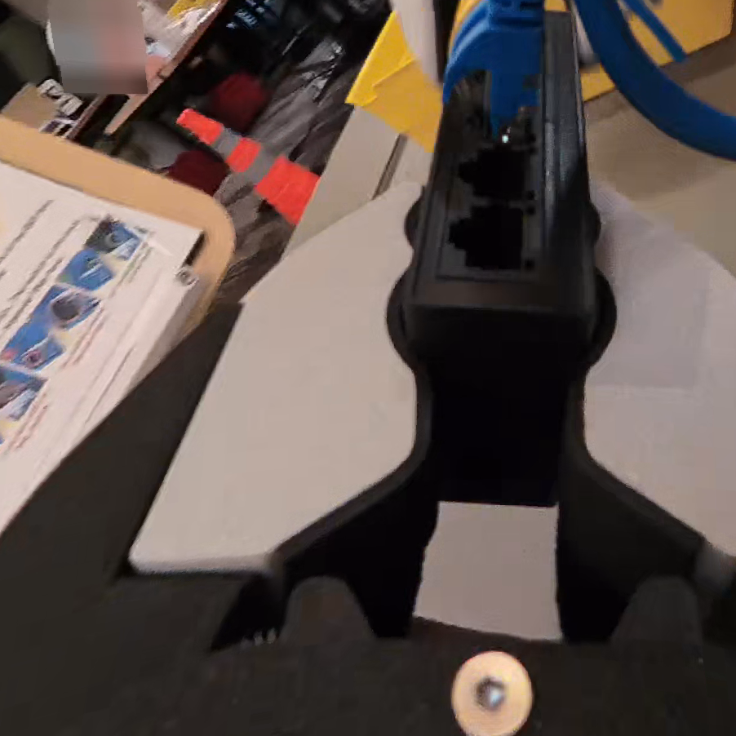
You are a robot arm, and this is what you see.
- Estimate, in the real 3D scene, the distance from the black switch at pixel (506, 311) to the point at (126, 120).
- 3.249 meters.
- how much further back is the point at (12, 136) compared to the point at (695, 527)
- 0.446 meters.
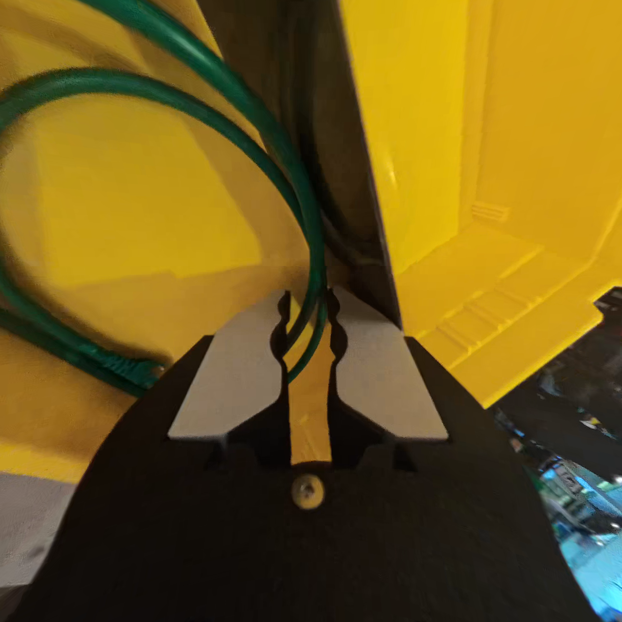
- Estimate, in the real 3D scene, the distance from the yellow bin at pixel (504, 134) to the dark divider at pixel (336, 168).
- 0.147 meters.
- how much further back is the point at (568, 347) compared to the yellow bin at pixel (504, 134)
- 1.981 meters.
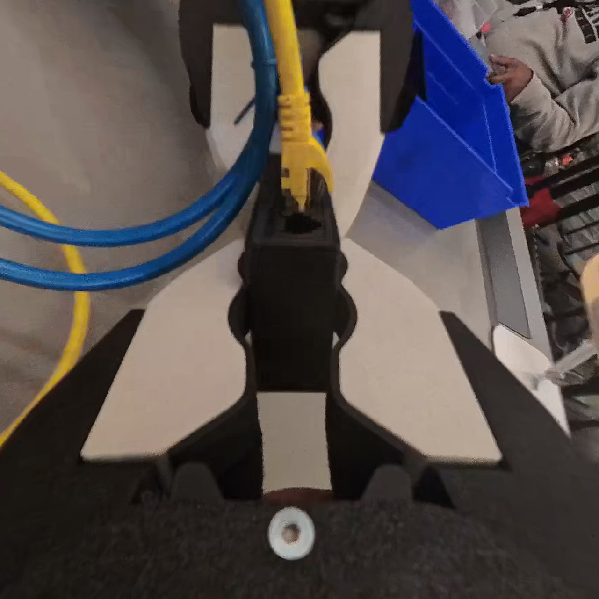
- Estimate, in the real 3D scene, the distance from the point at (165, 228) to the black switch at pixel (291, 309).
- 0.054 meters.
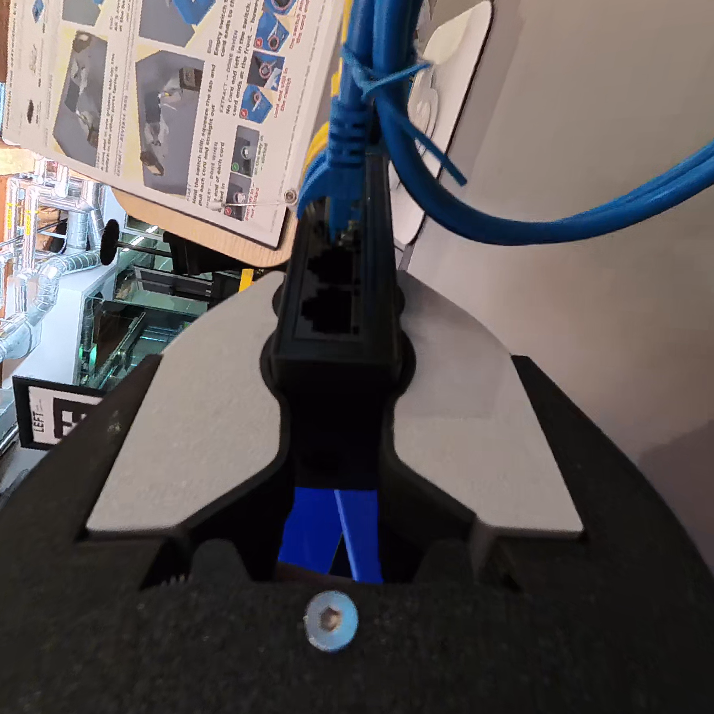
- Estimate, in the real 3D scene, the distance from the printed instruction sheet at pixel (165, 40) to the black switch at pixel (334, 326).
- 0.438 meters.
